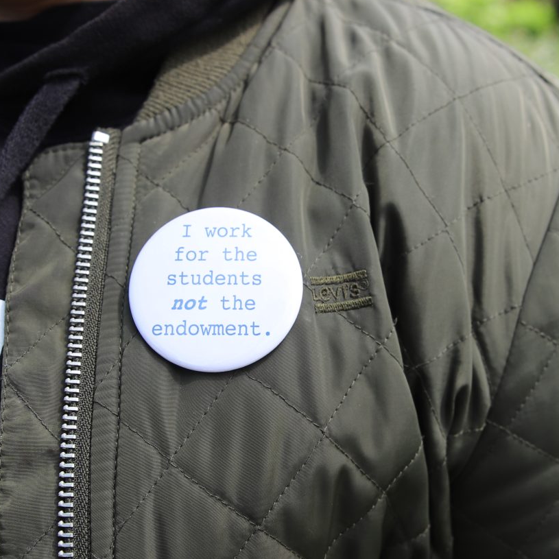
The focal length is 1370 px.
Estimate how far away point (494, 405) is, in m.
0.46
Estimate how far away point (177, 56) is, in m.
0.47
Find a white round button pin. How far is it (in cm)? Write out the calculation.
Position in the image: (216, 289)
Endpoints: (132, 316), (299, 262)
Size in pixels = √((299 − 132)² + (316 − 262)²) = 176 px
True size ≈ 5.7 cm
Depth = focal length × true size / size in pixels = 1370 × 5.7 / 176 = 44.4 cm
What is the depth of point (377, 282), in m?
0.45
